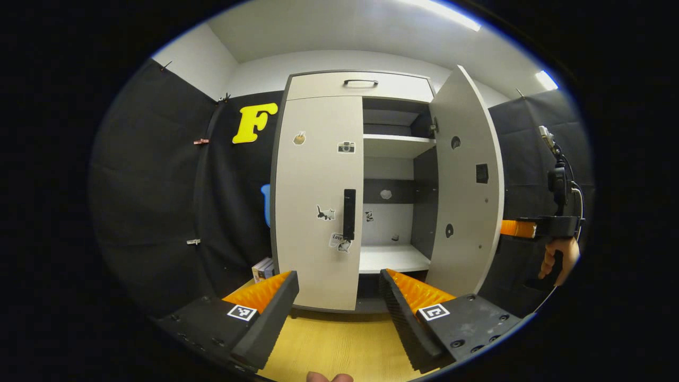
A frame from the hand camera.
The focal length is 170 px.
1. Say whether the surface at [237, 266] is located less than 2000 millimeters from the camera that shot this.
yes
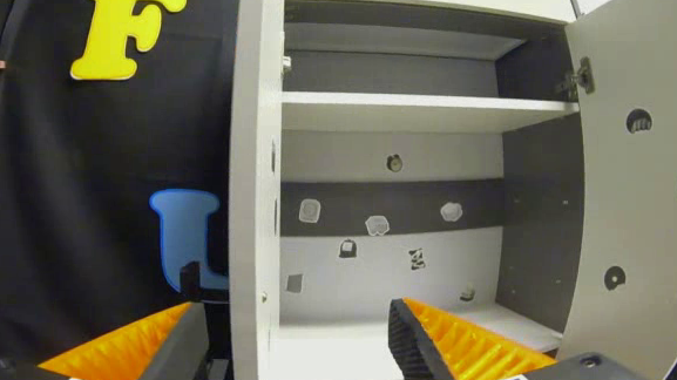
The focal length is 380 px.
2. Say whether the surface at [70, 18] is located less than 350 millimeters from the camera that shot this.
no
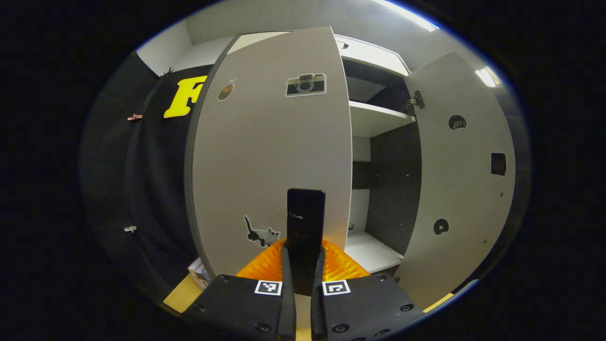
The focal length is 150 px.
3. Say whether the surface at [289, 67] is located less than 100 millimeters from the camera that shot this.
no
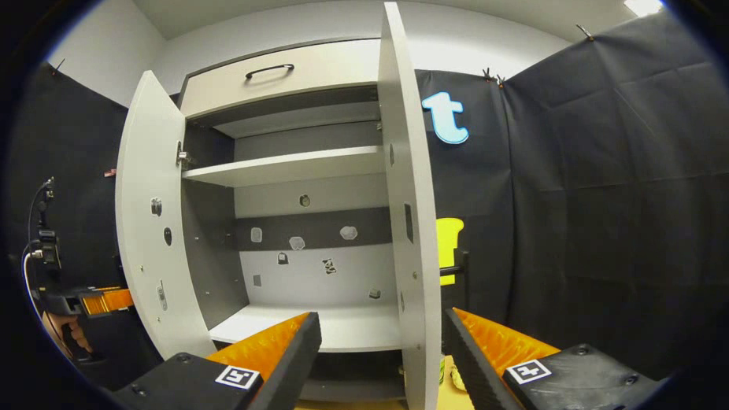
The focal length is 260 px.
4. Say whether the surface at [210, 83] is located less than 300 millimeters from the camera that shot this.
no
